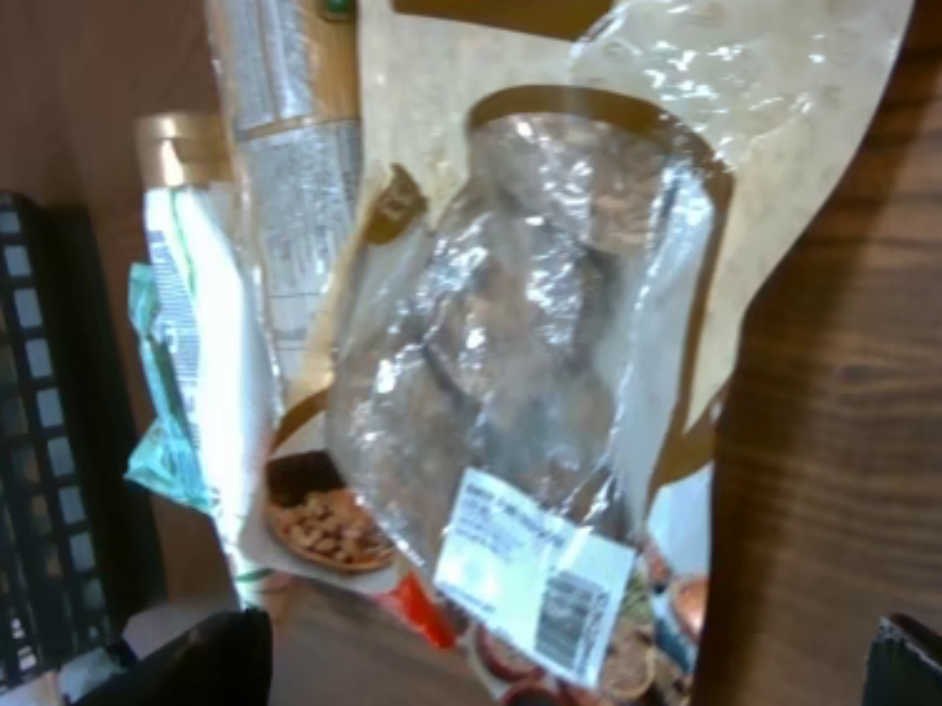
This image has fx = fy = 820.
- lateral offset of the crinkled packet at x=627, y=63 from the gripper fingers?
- right: 1.1 centimetres
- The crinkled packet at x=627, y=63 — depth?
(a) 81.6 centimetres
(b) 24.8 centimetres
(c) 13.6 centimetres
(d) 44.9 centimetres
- c
